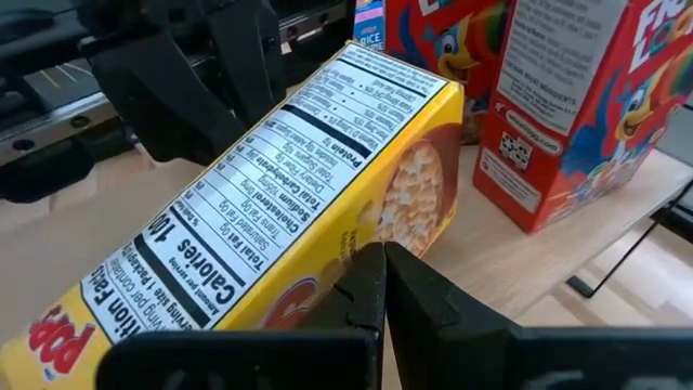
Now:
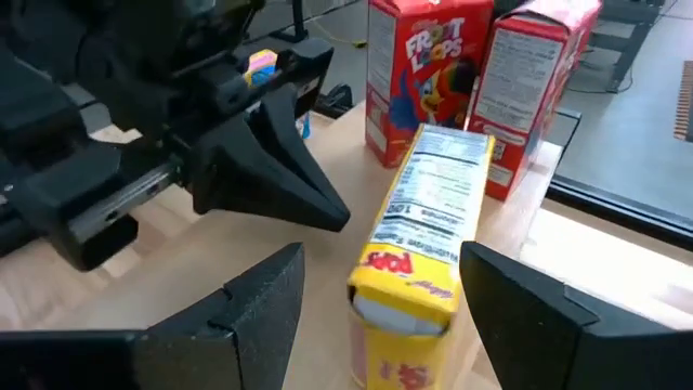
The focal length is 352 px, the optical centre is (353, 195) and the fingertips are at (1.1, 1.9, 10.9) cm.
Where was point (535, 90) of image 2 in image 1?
[582, 60]
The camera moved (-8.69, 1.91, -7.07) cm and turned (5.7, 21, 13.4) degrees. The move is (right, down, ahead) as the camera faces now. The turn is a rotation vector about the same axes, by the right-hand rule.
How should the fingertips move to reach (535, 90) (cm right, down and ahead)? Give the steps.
Same point in image 1: (582, 60)
Lens distortion: small
Without the rotation = (582, 60) rotated by (-5.7, -21, -13.4) degrees = (398, 86)
Parallax in x = 398 − 535 = -137 px
Pixels from centre = 398 − 353 = 45 px
Depth = (focal length × move right − pixels from centre × move ahead) ÷ parallax = (352 × (-8.69) − 45 × (-7.07)) ÷ (-137) = (-3058.88 − (-318.15)) ÷ (-137) = -2740.73 ÷ (-137) = 20.0 cm
Right of the camera = (x − centre x) × depth ÷ focal length = (535 − 353) × 20.0 ÷ 352 = 10.3 cm
Down from the camera = (y − centre y) × depth ÷ focal length = (90 − 195) × 20.0 ÷ 352 = -6.0 cm
From the fingertips = (right, down, depth) − fingertips = (10.3, -6.0, 20.0) − (1.1, 1.9, 10.9) = (9.2, -7.9, 9.1) cm
Is that point where the fingertips would close? no
